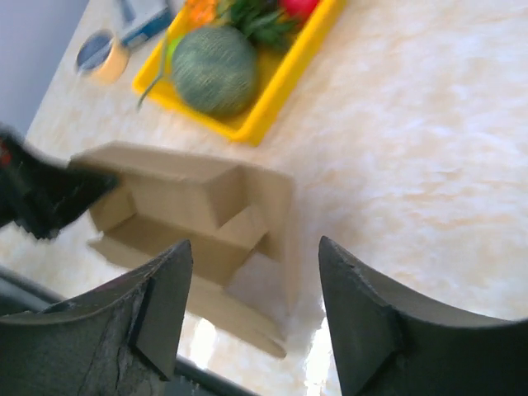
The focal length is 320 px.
| required lateral move for the box seen at [279, 72] | right |
| tool tip to the thin cardboard seen at [226, 205] | 10.6cm |
| jaw tips to the melon forward along the tool axis | 30.7cm |
| remaining stroke from the fingertips to the box seen at [279, 72] | 31.6cm |
